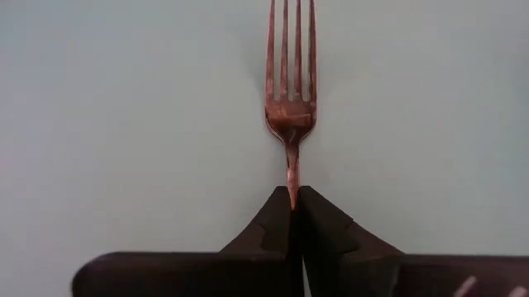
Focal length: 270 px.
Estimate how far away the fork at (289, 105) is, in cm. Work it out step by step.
Physical span ≈ 2.1 cm
Edge pixels: (265, 105), (316, 105)
Span in pixels = 316 - 265 = 51 px
Distance from the camera = focal length · physical span / span in pixels = 270 · 2.1 / 51 = 11.1 cm
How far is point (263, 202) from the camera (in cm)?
10.3
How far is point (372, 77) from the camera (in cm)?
12.2
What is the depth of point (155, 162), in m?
0.11
